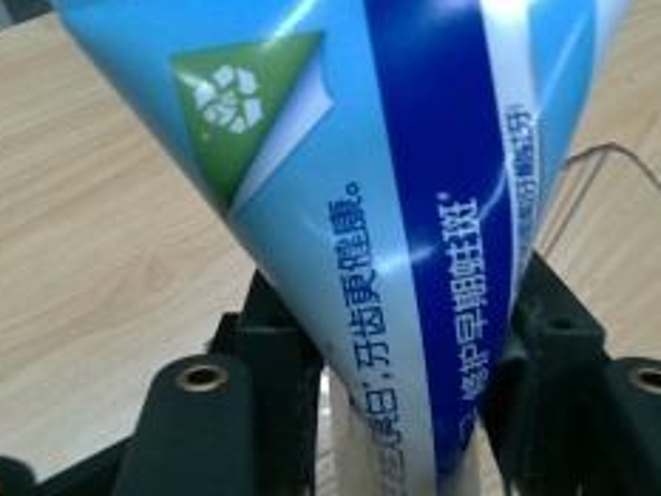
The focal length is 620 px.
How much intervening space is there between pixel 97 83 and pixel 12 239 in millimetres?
94

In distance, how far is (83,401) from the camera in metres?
0.222

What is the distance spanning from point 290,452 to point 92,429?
0.534 ft

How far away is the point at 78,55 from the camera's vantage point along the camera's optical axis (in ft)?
1.034

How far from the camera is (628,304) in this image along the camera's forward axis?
0.535 feet

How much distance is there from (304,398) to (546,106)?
4.5 cm

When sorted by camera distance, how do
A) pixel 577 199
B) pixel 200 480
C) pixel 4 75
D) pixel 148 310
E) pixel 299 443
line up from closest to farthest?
pixel 200 480 < pixel 299 443 < pixel 577 199 < pixel 148 310 < pixel 4 75

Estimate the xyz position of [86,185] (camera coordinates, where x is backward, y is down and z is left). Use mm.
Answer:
(-272, -28, 108)

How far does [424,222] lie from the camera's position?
64 millimetres

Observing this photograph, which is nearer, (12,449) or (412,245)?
(412,245)

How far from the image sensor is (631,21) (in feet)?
1.158

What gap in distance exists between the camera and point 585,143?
0.993 ft

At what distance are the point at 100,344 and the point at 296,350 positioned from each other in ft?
0.587

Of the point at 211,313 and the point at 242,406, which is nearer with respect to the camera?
the point at 242,406

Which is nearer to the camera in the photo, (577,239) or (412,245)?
(412,245)

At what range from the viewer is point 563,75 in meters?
0.060

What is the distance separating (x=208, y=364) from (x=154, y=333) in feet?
0.565

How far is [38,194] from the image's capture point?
0.881ft

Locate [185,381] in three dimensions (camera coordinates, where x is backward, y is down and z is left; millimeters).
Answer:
(-72, 16, 17)

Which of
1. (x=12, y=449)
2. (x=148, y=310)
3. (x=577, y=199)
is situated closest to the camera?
(x=577, y=199)

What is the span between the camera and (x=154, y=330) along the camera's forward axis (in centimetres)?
23.8

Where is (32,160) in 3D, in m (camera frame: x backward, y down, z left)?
(-0.278, -0.040, 0.135)

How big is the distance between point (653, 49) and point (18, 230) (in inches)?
13.34
